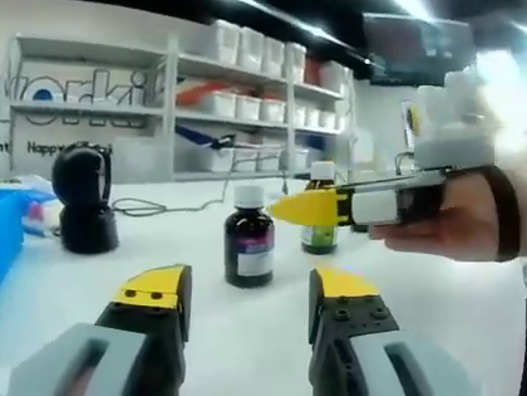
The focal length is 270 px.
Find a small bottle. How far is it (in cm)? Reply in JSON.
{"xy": [249, 228], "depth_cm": 23.3}
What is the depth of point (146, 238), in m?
0.363
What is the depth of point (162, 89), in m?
2.412
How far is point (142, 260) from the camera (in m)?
0.277
